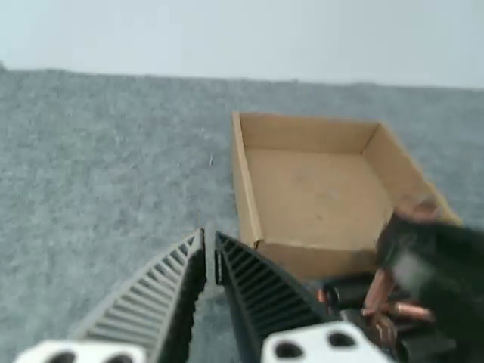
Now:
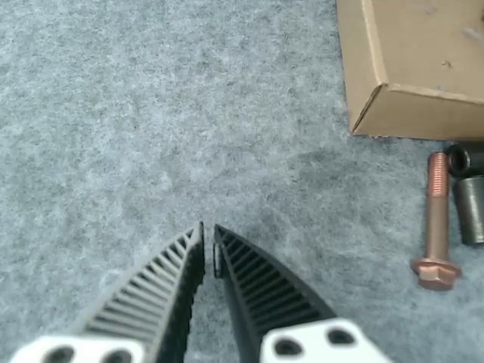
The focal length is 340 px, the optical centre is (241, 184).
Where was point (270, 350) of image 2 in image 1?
on the gripper
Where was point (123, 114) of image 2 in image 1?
[42, 270]
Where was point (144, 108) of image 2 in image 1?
[63, 264]
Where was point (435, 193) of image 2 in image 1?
hidden
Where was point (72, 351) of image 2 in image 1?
on the gripper
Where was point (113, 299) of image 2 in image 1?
on the gripper
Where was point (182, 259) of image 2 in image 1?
on the gripper
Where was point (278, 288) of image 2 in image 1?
on the gripper
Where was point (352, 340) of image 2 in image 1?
on the gripper
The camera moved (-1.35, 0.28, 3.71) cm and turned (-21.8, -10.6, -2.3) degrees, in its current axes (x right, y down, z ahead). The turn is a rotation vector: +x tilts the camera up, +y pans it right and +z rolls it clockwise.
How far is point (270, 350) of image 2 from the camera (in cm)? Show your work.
Same point in image 1: it moves with the camera, so can't triangulate
Estimated depth ≈ 7.0 cm
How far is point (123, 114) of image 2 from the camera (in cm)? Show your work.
Same point in image 1: (42, 270)
Lens distortion: small
With the camera's turn undone = (42, 270) rotated by (21.8, 10.6, 2.3) degrees = (121, 131)
Parallax in y = 131 − 114 = 17 px
Pixels from centre = 131 − 184 = -53 px
Depth = (focal length × move down − pixels from centre × move ahead) / parallax = (340 × 0.28 − (-53) × 3.71) / 17 = (95.2 − (-196.63)) / 17 = 291.83 / 17 = 17.2 cm
